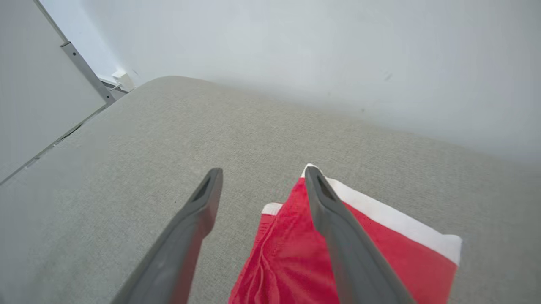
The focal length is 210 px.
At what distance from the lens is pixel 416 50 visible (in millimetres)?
361

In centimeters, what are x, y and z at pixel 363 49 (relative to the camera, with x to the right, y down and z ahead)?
(18.6, -23.7, 40.4)

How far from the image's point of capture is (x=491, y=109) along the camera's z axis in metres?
0.360

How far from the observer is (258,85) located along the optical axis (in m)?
0.613

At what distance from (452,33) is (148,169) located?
1.739 feet

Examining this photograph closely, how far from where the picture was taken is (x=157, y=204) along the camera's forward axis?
27.1cm

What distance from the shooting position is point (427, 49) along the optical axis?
1.152ft

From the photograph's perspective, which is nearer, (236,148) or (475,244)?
(475,244)

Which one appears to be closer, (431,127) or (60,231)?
(60,231)

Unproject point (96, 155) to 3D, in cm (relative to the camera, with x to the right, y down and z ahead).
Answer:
(-30.6, -2.2, 35.5)

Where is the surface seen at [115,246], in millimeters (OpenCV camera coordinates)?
(-191, 97, 248)

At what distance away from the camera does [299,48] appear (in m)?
0.471

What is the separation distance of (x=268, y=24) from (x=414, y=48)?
30.7 centimetres

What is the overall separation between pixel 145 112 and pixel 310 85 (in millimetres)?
387

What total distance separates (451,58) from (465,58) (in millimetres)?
19

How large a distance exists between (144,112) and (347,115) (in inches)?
18.55

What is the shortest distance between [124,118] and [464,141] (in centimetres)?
71.6

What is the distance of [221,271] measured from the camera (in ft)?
0.697

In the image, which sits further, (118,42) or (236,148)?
(118,42)

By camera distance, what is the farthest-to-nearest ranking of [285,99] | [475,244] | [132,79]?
[132,79] > [285,99] > [475,244]

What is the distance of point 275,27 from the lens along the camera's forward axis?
464 mm

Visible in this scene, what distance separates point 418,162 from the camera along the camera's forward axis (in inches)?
10.52

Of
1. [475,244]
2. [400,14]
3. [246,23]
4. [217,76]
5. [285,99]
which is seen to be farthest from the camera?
[217,76]
